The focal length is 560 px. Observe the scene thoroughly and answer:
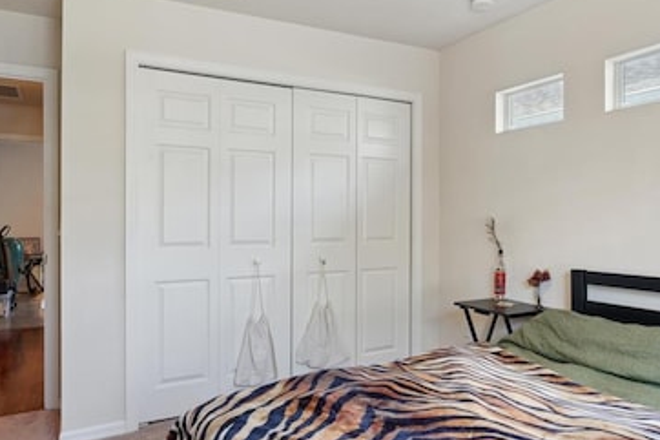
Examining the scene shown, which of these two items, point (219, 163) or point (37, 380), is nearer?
point (219, 163)

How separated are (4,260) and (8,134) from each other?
2414 millimetres

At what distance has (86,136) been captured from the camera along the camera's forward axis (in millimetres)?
3435

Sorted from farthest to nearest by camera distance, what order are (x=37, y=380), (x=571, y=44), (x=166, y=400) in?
(x=37, y=380)
(x=166, y=400)
(x=571, y=44)

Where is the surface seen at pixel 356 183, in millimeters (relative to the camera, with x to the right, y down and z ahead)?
(215, -262, 4120)

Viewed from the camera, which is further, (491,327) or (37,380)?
(37,380)

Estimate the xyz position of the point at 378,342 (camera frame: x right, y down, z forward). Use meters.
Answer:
(0.38, 0.92, 4.16)

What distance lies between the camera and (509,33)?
11.7 ft

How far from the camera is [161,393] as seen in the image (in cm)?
358

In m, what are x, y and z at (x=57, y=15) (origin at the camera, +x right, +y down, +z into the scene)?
(-1.65, -1.27, 3.90)

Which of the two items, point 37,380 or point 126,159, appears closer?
point 126,159

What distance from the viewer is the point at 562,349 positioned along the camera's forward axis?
7.81 ft

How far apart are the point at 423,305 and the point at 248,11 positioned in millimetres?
2376

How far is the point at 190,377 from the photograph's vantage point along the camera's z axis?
12.0 feet

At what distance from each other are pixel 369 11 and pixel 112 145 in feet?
5.67

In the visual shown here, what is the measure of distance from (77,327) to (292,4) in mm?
2251

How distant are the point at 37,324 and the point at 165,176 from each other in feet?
14.6

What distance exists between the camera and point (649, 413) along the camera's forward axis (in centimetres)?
162

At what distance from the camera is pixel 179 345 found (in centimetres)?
363

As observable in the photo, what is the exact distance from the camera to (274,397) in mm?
1941

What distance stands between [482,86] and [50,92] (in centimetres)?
284

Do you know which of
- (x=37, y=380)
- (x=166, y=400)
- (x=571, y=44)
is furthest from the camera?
(x=37, y=380)

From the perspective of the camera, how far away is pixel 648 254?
2.54 m
